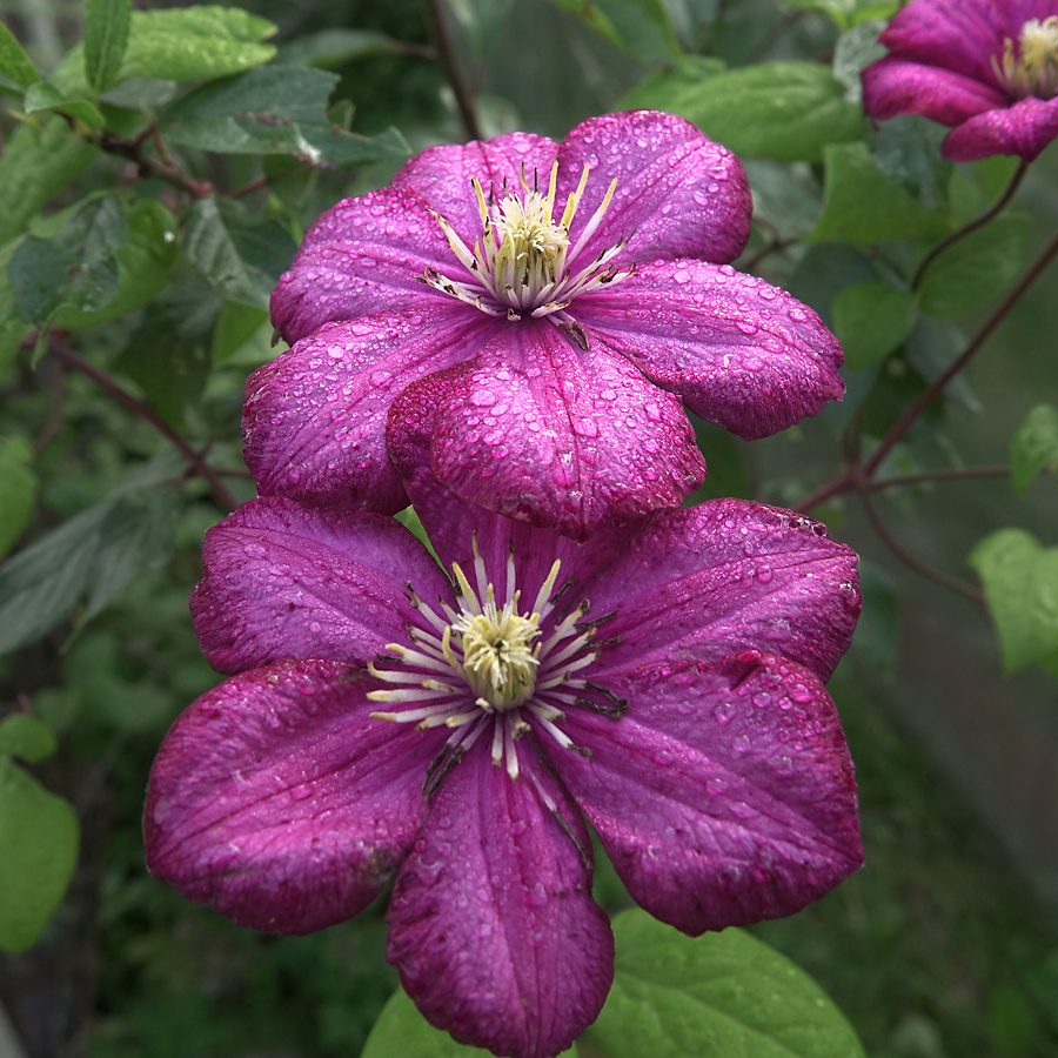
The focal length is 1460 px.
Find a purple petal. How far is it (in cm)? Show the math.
Location: (547, 433)
Edge pixels: (393, 412), (701, 455)
Span in the image = sqrt((701 - 393)^2 + (455 - 412)^2) = 311 px
True span ≈ 5.5 cm
Depth = focal length * true span / span in the image = 1460 * 5.5 / 311 = 25.8 cm
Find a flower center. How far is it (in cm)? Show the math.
Location: (494, 667)
Edge pixels: (370, 698), (602, 644)
Span in the image = sqrt((602 - 370)^2 + (698 - 644)^2) = 238 px
True span ≈ 4.5 cm
Depth = focal length * true span / span in the image = 1460 * 4.5 / 238 = 27.6 cm
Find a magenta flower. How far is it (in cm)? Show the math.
Location: (533, 332)
Edge pixels: (250, 388), (804, 306)
Span in the image = sqrt((804 - 250)^2 + (388 - 306)^2) = 560 px
True span ≈ 10.9 cm
Depth = focal length * true span / span in the image = 1460 * 10.9 / 560 = 28.4 cm
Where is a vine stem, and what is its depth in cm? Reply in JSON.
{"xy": [1013, 298], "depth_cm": 39.3}
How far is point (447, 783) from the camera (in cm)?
26.8
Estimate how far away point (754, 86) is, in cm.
37.0
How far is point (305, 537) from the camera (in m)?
0.276
